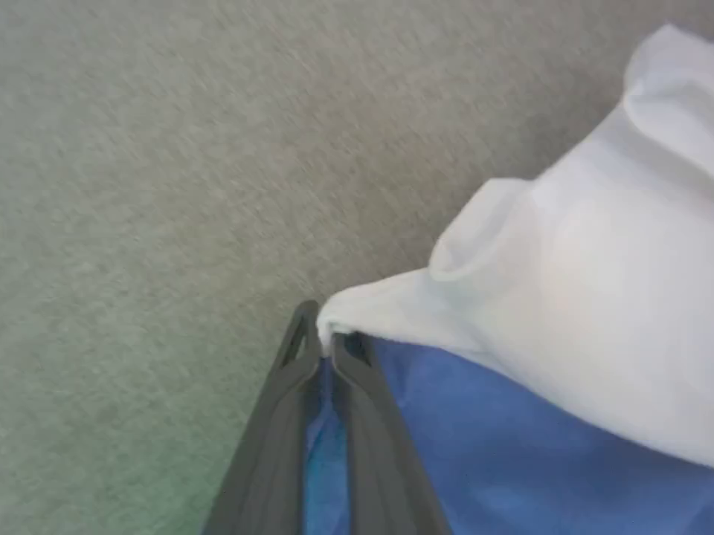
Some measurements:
Depth of point x=49, y=349 from the viewer?
(1) 0.193m (2) 0.753m (3) 0.097m (4) 0.381m
-> 3
Depth of point x=167, y=442 from the viewer?
(1) 0.097m (2) 0.050m
-> 1
Depth of point x=120, y=198 from the viewer?
(1) 0.029m (2) 0.204m (3) 0.107m (4) 0.056m
-> 3
Depth of point x=117, y=72 from the viewer?
(1) 0.115m (2) 0.212m
-> 1
Depth of point x=90, y=379 from the viewer?
(1) 0.060m (2) 0.097m (3) 0.158m
-> 2
Depth of point x=294, y=186 from the viewer?
(1) 0.236m (2) 0.112m
-> 2
In the actual world, point x=117, y=72 is how far from point x=90, y=379?
(1) 0.204m (2) 0.023m (3) 0.098m (4) 0.047m
-> 3
Report the depth value at point x=297, y=148.
(1) 0.080m (2) 0.115m
-> 2
